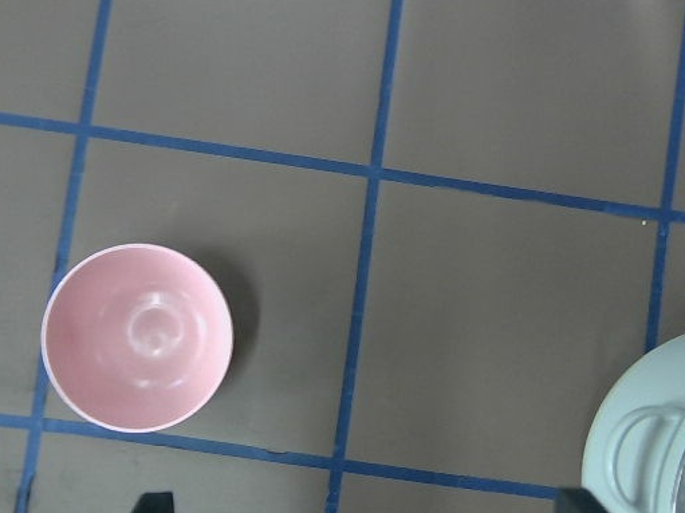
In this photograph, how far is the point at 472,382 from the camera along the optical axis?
504 millimetres

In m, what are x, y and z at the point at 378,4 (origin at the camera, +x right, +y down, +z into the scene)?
(0.030, -0.212, 0.532)

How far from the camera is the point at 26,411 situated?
47.8 cm

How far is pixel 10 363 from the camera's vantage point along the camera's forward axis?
481mm

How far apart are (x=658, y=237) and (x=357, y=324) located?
0.856 ft

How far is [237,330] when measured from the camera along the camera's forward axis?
1.626 feet

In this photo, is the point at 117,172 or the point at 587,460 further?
the point at 117,172

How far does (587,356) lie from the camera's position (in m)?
0.512

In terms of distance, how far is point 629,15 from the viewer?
0.546 meters

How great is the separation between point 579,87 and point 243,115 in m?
0.283

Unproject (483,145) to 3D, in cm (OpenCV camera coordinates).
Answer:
(11.7, -9.2, 52.5)

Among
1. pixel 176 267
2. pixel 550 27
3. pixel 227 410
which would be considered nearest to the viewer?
pixel 176 267

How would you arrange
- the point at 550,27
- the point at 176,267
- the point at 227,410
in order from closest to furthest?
1. the point at 176,267
2. the point at 227,410
3. the point at 550,27

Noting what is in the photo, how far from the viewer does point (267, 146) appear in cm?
51.3

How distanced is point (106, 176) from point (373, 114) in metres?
0.225

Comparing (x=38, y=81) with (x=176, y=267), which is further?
(x=38, y=81)

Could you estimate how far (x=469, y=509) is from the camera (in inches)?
19.40

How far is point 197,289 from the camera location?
46.7 centimetres

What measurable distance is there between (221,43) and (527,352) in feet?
1.177

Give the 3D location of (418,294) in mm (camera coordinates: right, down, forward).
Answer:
(62, 31, 509)

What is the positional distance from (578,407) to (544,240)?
139 mm

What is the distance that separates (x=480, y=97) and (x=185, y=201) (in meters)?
0.260
